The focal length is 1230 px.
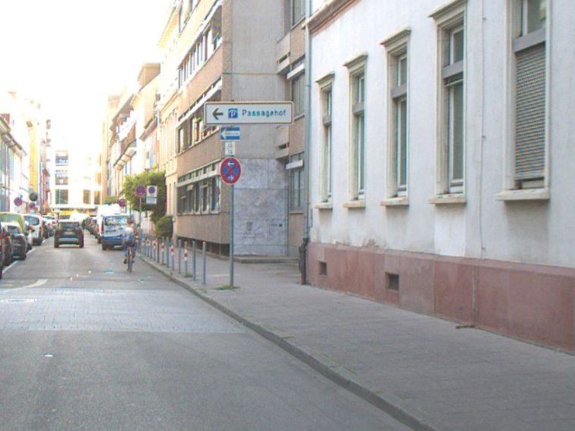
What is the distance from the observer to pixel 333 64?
26.5m

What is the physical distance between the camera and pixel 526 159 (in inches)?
613

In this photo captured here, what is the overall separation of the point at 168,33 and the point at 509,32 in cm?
5903

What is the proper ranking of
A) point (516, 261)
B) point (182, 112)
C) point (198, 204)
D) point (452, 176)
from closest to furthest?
point (516, 261) → point (452, 176) → point (198, 204) → point (182, 112)

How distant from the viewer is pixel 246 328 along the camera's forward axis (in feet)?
60.1

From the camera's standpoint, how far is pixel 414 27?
2026 cm

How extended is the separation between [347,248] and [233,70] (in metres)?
22.6

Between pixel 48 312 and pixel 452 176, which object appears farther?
pixel 48 312

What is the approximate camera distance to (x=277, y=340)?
16493mm

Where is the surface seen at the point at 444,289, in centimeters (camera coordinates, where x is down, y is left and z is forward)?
(103, -227, 1836)

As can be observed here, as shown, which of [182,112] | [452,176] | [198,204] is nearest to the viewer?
[452,176]

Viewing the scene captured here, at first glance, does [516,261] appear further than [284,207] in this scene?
No

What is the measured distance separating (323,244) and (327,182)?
136cm

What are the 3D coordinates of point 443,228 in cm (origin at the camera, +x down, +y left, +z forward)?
(18, -229, 1865)

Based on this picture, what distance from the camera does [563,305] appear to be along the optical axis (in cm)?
1407

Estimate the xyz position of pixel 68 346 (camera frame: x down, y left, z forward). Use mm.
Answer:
(1547, 2697, 14995)

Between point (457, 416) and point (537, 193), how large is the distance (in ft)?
17.6

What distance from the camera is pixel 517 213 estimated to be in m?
15.6

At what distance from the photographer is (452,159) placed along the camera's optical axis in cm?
1874

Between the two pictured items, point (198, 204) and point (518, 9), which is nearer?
point (518, 9)

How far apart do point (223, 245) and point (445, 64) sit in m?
30.8

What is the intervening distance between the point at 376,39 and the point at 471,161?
5978 millimetres

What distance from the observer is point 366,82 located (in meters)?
23.3
